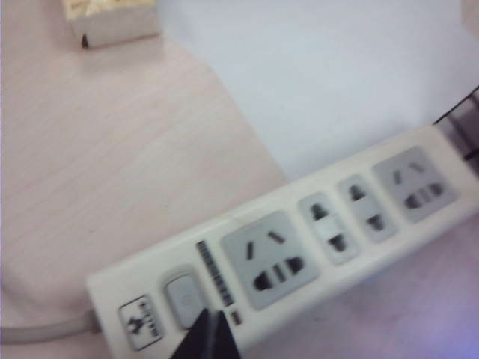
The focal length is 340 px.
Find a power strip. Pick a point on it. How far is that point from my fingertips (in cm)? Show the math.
Where the fingertips would meet: pixel (212, 316), depth: about 9.5 cm
Power strip: pixel (300, 247), depth: about 15.3 cm
Ahead = object depth - fingertip depth = 15.3 - 9.5 = 5.8 cm
Right of the fingertips: about 3.4 cm
Down from the fingertips: about -0.8 cm
Distance = sqrt(ahead^2 + right^2 + down^2) = sqrt(5.8^2 + 3.4^2 + (-0.8)^2) = 6.8 cm
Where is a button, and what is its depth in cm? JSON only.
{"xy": [183, 296], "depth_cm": 13.8}
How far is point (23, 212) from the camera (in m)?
0.177
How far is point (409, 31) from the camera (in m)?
0.272
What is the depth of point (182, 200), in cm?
19.1
